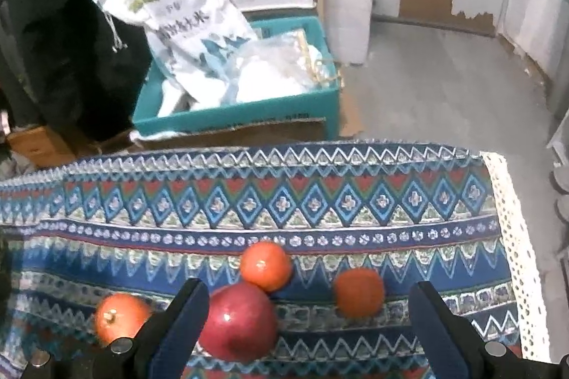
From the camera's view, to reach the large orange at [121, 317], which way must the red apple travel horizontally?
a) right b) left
b) left
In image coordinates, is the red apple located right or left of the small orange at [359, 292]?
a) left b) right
a) left
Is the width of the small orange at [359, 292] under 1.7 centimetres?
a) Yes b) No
b) No
